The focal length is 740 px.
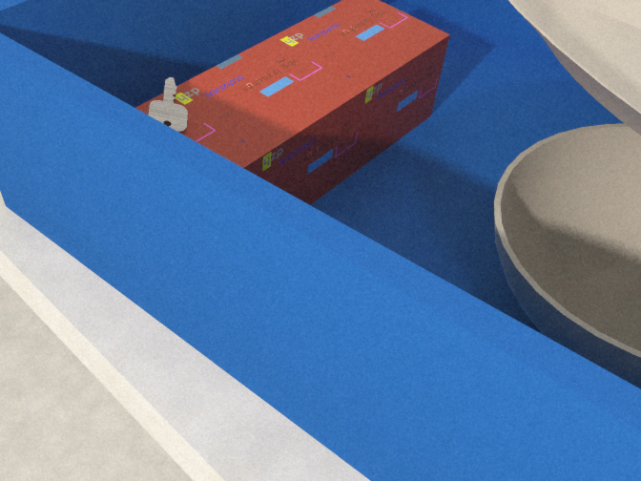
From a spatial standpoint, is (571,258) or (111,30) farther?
(111,30)

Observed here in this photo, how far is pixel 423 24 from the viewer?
0.478 metres

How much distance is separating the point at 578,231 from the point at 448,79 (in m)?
0.193

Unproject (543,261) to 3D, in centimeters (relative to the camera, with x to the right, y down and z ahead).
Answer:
(11.8, 1.1, 39.2)

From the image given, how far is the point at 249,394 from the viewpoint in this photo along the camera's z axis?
13.69 inches

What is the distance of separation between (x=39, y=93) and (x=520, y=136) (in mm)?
311

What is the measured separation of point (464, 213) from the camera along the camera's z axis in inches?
17.37

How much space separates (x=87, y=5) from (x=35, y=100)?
0.329ft

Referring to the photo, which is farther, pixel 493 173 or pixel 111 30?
pixel 493 173

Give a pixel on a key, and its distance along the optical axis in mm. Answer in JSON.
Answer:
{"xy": [169, 109], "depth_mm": 383}

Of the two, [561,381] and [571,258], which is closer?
[561,381]

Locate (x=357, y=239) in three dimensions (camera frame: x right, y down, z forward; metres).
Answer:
(0.012, 0.000, 0.250)

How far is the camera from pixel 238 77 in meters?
0.420

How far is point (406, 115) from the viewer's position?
0.487 metres

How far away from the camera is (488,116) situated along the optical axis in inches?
20.41

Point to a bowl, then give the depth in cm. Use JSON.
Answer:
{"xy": [630, 262], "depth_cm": 40.4}

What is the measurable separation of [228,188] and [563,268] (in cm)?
21.1

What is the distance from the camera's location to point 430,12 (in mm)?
638

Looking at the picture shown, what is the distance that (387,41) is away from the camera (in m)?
0.460

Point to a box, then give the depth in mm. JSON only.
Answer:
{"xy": [318, 95], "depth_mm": 414}
